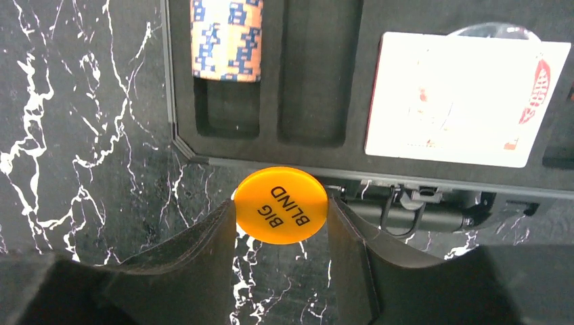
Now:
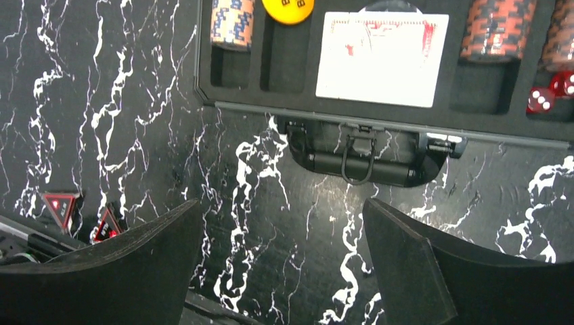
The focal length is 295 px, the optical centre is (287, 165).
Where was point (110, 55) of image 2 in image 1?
[7, 66]
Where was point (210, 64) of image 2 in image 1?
[194, 103]
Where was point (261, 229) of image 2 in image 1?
[271, 280]
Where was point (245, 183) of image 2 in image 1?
[247, 233]
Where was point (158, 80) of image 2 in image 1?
[100, 105]
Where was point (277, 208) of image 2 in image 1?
[291, 258]
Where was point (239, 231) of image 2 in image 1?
[243, 285]
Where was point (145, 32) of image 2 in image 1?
[62, 32]
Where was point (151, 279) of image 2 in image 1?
on the gripper
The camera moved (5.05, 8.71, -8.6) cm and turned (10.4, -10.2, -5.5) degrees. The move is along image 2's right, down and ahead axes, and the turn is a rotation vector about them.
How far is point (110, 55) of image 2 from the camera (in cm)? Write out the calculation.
In image 1: (7, 66)
Lens distortion: small
With the camera's turn undone = (7, 66) rotated by (-10.4, 10.2, 5.5) degrees = (109, 112)
Disparity in y = 112 − 55 = 57 px
Pixels from centre = 112 − 165 = -53 px
Depth = (focal length × move down − pixels from centre × move ahead) ÷ disparity = (295 × 8.71 − (-53) × (-8.6)) ÷ 57 = (2569.45 − 455.8) ÷ 57 = 2113.65 ÷ 57 = 37.1 cm
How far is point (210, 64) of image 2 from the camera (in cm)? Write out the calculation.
In image 1: (194, 103)
Lens distortion: small
With the camera's turn undone = (194, 103) rotated by (-10.4, 10.2, 5.5) degrees = (254, 153)
Disparity in y = 153 − 64 = 89 px
Pixels from centre = 153 − 165 = -12 px
Depth = (focal length × move down − pixels from centre × move ahead) ÷ disparity = (295 × 8.71 − (-12) × (-8.6)) ÷ 89 = (2569.45 − 103.2) ÷ 89 = 2466.25 ÷ 89 = 27.7 cm
